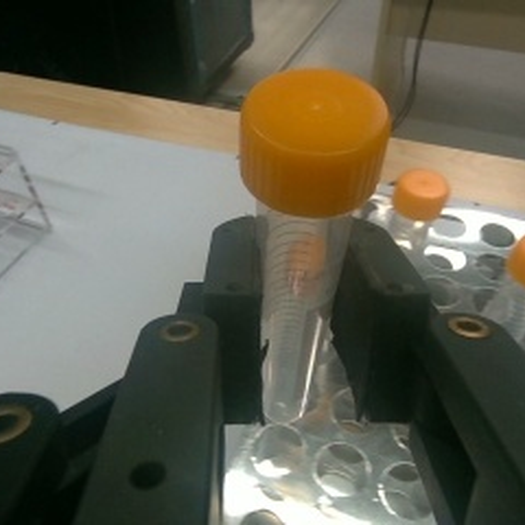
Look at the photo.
1. What horizontal direction, left or right, takes the orange screw cap at column 421, row 187 to the orange-capped tube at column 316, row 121 in this picture?
Left.
2. At a 1.5 inches opening, is the orange screw cap at column 421, row 187 too wide for the gripper fingers? True or false?
False.
3. Would you say the orange-capped tube is farther from the viewer than the orange screw cap at column 421, row 187, or closer to the viewer?
Closer.
